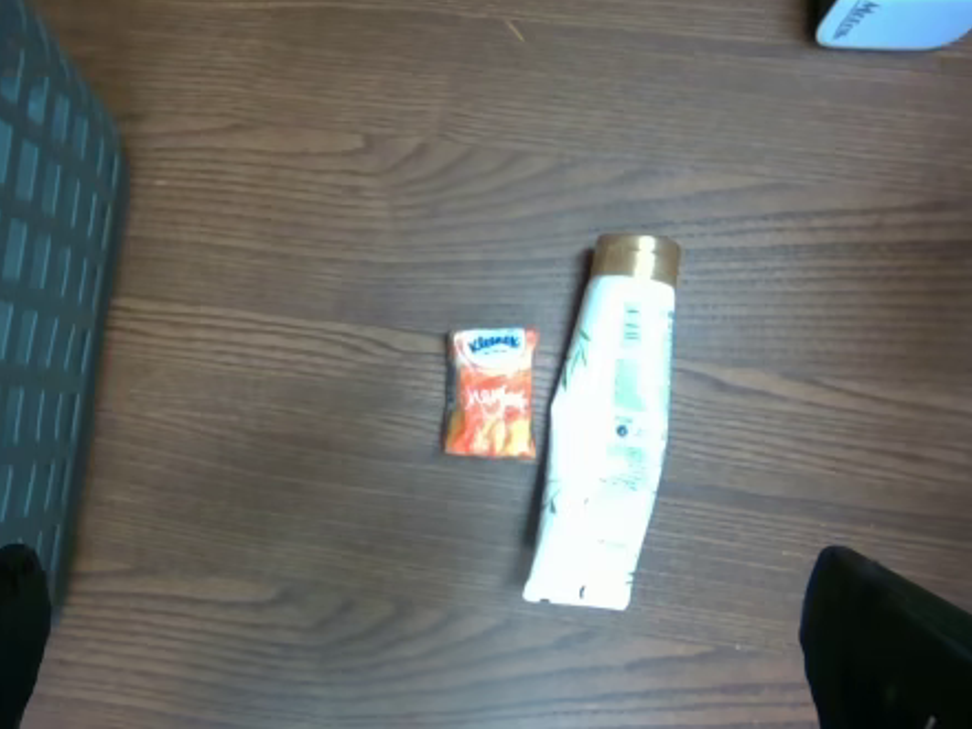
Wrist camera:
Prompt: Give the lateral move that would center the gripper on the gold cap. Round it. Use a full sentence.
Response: Taken left-right from the claw, the gold cap is located 12 cm right.

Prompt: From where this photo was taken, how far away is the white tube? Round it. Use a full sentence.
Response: Along the camera's viewing axis, the white tube is 40 cm out.

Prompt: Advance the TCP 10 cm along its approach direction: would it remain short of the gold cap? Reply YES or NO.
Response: YES

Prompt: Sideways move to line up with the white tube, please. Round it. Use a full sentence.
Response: With respect to the gripper tips, the lateral displacement of the white tube is 11 cm right.

